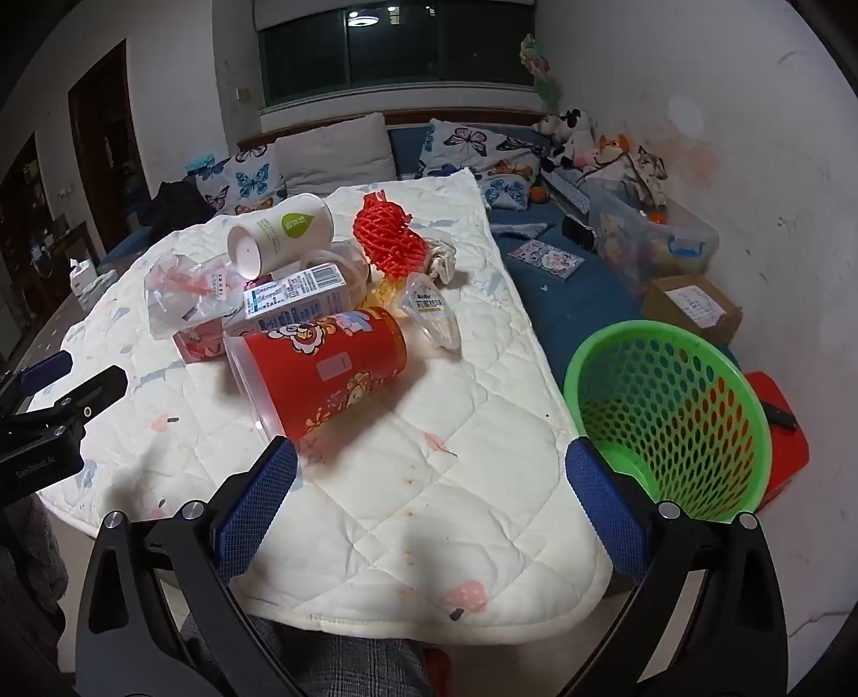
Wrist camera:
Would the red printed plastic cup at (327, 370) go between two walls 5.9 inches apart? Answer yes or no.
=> yes
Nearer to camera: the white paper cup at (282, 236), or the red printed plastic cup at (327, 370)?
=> the red printed plastic cup
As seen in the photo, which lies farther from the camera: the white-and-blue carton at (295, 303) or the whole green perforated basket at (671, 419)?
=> the whole green perforated basket
